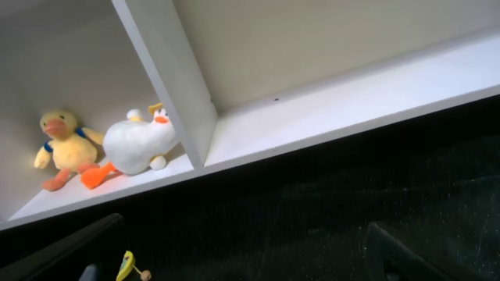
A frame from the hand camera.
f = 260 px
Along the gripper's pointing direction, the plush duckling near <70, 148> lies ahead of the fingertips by 0.251 m.
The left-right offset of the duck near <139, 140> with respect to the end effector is 0.153 m to the left.
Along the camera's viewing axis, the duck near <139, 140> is 0.322 m out.
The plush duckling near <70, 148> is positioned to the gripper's left.
